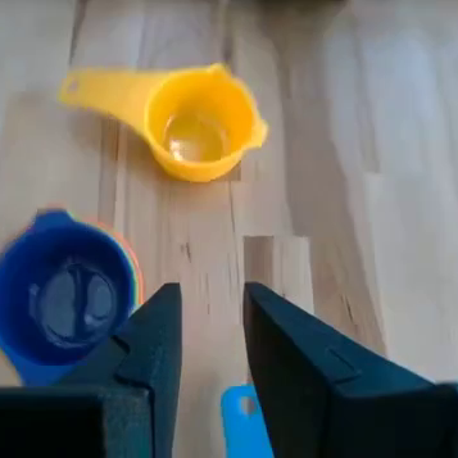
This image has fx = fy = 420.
Prompt: Would you need to add to the dark blue cup near (67, 294)'s x-coordinate to reach the centre's x? Format: JSON
Response: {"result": "yes"}

Prompt: In a right-to-left scan of the image, is the dark blue cup near (67, 294) met after or before the midpoint? Format: JSON
Response: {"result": "after"}

